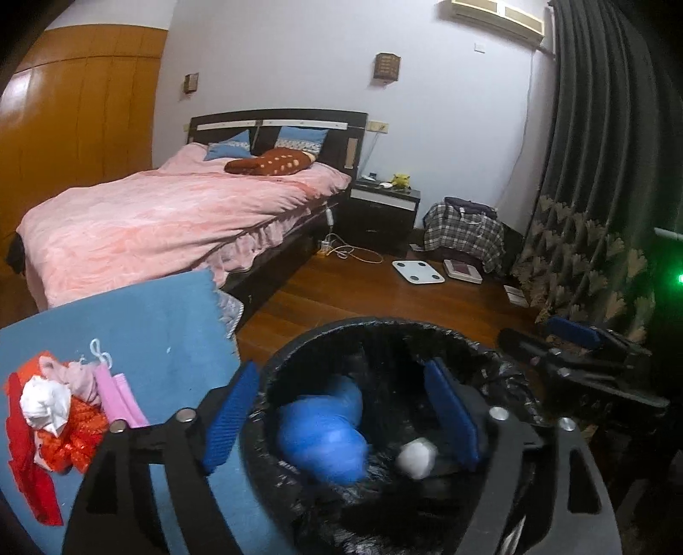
Query: What's the z-distance of the black-lined trash bin located at x=384, y=329 from the camera in inches? Number only.
Result: 14.8
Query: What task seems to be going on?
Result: Items are being dropped into a lined bin, as if clearing away rubbish.
Query: Find which of the white scale located at x=418, y=271 and the pink-covered bed located at x=171, y=214 lies farther from the camera.
Result: white scale
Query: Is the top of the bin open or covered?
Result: Open
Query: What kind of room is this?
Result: A bedroom
Query: Camera-to-blue table located at x=150, y=325 range in inches? Number only.
Result: 12.4
